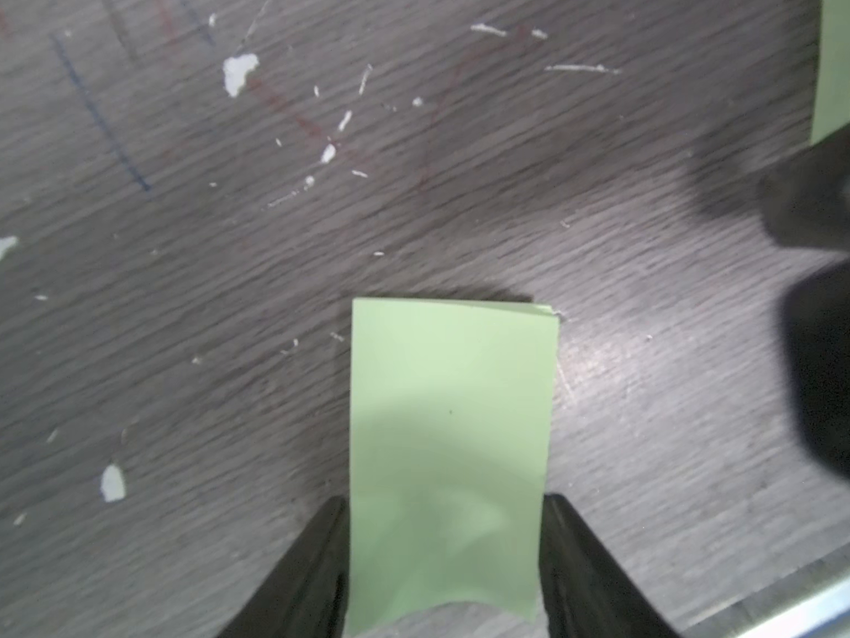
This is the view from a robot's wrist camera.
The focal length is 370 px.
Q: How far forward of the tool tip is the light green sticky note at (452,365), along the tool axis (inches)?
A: roughly 0.4 inches
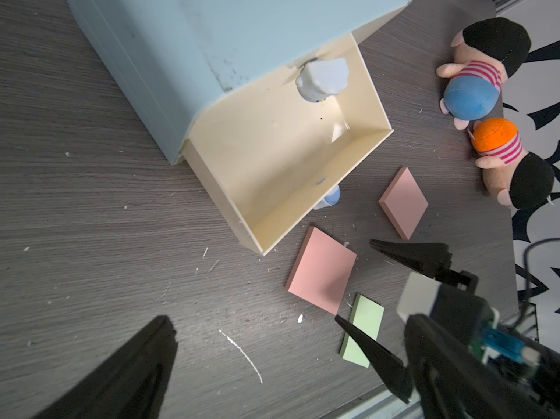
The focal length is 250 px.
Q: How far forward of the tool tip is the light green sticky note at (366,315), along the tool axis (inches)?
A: roughly 6.6 inches
